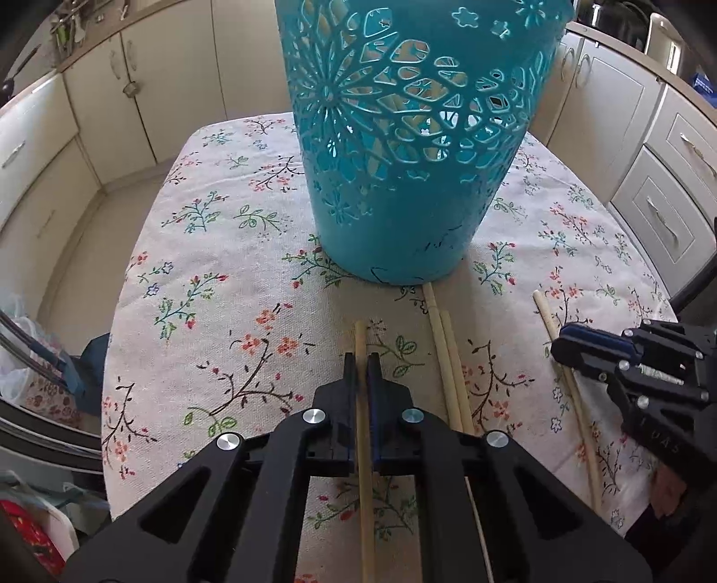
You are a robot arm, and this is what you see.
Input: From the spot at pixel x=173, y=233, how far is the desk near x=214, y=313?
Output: about 8.2cm
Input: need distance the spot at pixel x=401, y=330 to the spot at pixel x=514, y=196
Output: about 18.2cm
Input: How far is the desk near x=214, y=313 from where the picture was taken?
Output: about 13.4cm
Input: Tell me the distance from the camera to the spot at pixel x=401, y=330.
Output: about 13.7cm
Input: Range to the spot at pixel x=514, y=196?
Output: about 21.5cm
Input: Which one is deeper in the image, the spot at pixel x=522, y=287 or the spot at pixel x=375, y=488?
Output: the spot at pixel x=522, y=287
